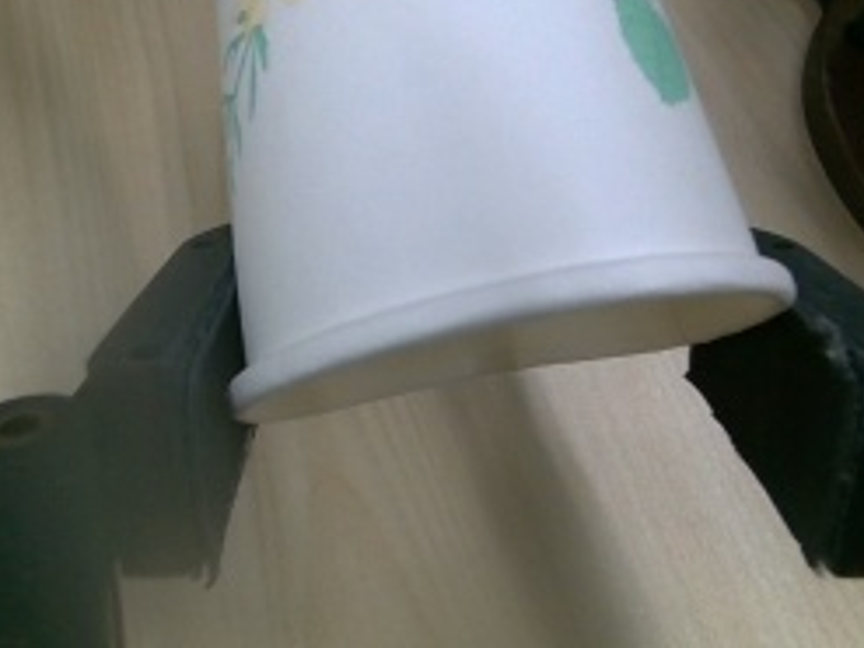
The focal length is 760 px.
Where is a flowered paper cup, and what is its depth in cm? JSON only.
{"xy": [487, 218], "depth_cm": 5.9}
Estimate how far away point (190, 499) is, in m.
0.066
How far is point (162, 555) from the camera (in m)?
0.067
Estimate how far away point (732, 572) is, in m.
0.138
